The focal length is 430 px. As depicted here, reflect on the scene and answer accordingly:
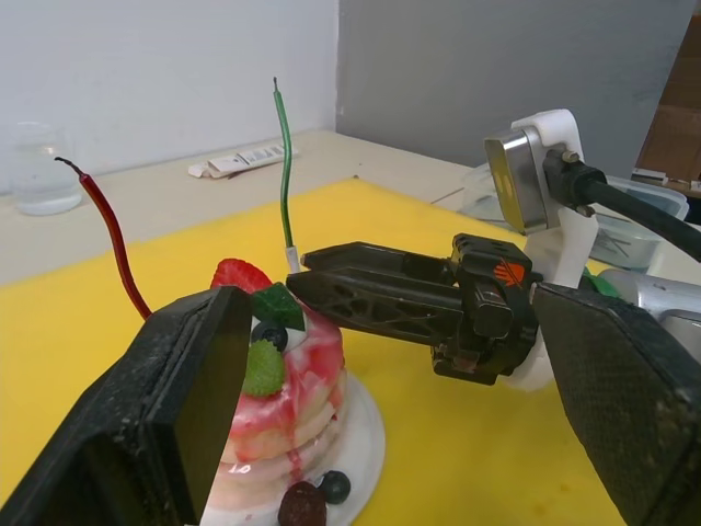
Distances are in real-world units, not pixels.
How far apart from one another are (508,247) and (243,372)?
13.4 centimetres

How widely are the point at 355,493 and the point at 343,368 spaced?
53 millimetres

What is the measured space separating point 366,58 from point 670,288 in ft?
2.560

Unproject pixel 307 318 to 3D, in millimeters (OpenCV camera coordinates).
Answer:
(-19, 22, 187)

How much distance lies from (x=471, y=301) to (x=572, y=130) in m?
0.069

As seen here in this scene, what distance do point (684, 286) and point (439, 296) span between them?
0.103m

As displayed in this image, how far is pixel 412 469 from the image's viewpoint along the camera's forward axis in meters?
0.211

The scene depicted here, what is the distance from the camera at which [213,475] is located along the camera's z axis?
72mm

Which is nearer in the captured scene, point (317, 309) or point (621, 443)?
point (621, 443)

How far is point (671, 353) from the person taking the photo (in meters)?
0.064

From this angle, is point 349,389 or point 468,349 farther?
point 349,389

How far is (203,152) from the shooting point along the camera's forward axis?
724 millimetres

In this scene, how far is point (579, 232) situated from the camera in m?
0.157

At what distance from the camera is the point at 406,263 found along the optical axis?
0.202 meters

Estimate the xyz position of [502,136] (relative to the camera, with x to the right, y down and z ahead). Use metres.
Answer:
(0.055, -0.048, 0.158)

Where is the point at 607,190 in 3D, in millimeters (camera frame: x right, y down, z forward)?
(79, -24, 133)

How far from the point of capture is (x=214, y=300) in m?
0.080

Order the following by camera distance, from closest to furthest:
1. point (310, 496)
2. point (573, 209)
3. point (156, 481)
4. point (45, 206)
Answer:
1. point (156, 481)
2. point (573, 209)
3. point (310, 496)
4. point (45, 206)

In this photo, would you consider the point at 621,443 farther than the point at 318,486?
No

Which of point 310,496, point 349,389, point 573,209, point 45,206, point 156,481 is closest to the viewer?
point 156,481

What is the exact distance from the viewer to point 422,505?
19.6cm

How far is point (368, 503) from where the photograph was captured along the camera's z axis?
0.196 m

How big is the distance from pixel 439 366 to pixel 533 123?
105 mm
